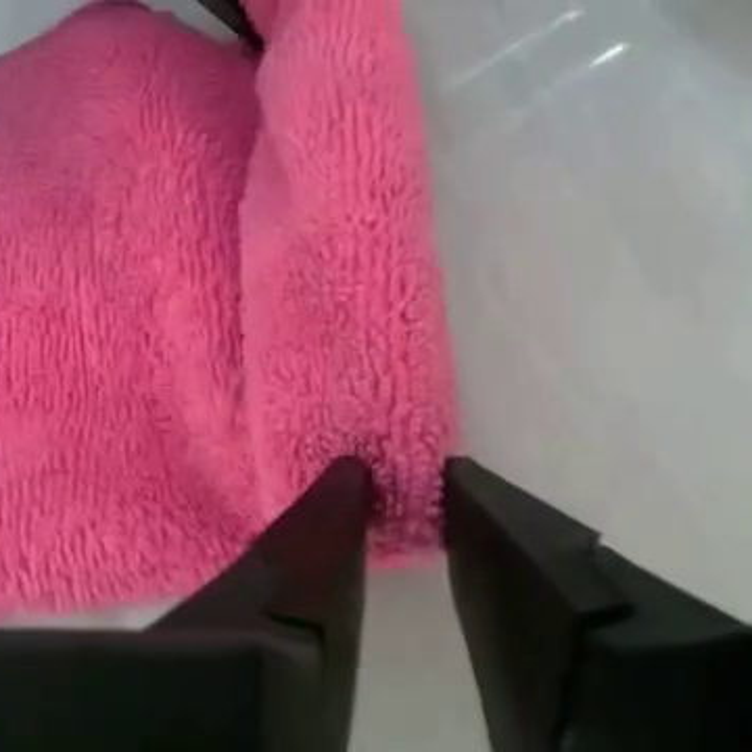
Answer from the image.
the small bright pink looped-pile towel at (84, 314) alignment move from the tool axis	Left: 0.069 metres, up: 0.018 metres
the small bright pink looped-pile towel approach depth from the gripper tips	0.051 metres
